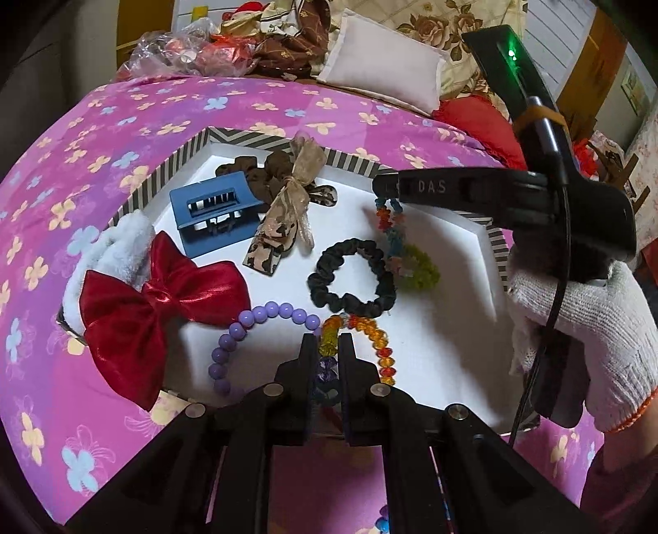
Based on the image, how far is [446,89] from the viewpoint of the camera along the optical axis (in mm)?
680

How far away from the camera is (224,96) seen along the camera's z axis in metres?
0.347

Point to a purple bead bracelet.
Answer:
[247,325]

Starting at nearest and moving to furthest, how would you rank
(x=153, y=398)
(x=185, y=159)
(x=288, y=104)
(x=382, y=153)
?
(x=153, y=398)
(x=185, y=159)
(x=382, y=153)
(x=288, y=104)

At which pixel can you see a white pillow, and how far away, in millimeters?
(383, 70), 578 millimeters

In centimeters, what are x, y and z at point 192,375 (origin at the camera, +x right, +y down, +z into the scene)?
(-7.9, 5.7, 12.3)

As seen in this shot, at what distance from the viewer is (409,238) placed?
227 mm

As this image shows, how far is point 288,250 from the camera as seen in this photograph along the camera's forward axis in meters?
0.187

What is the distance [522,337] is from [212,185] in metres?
0.230

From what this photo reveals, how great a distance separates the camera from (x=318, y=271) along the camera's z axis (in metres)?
0.176

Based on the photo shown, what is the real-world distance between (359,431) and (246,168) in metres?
0.213

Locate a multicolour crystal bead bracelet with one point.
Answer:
(372, 333)

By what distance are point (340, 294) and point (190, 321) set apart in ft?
0.338

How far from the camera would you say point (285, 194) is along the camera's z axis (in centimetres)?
17.1

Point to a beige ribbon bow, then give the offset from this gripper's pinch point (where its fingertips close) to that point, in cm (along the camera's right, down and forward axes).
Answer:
(288,206), offset (-2.8, -8.3, 3.8)

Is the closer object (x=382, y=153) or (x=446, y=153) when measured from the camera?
(x=382, y=153)

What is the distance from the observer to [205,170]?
0.708 feet

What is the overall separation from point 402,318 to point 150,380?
6.40 inches

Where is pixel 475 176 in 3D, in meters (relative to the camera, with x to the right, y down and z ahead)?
(0.055, -0.038, 0.079)

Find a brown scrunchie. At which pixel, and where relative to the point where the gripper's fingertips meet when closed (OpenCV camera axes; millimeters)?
(263,173), offset (-56, -123, 68)

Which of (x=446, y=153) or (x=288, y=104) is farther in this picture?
(x=446, y=153)

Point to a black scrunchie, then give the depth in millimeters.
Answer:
[354,279], 187 millimeters

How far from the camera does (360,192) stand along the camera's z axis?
0.246 meters
